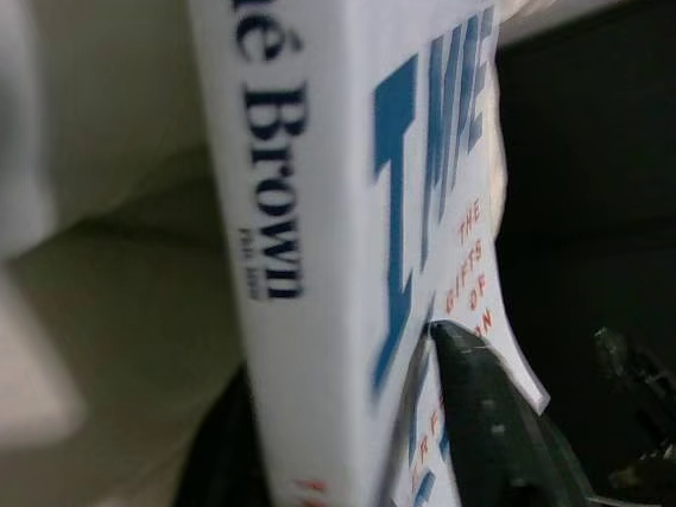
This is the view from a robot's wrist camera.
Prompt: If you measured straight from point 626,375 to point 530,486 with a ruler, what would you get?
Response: 10.6 inches

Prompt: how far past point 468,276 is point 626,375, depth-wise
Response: 5.0 inches

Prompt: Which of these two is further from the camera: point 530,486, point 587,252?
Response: point 587,252

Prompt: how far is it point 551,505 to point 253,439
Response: 1.7 inches

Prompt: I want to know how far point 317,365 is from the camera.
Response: 2.4 inches

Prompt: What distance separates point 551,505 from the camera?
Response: 2.7 inches

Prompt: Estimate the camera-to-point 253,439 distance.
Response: 2.7 inches

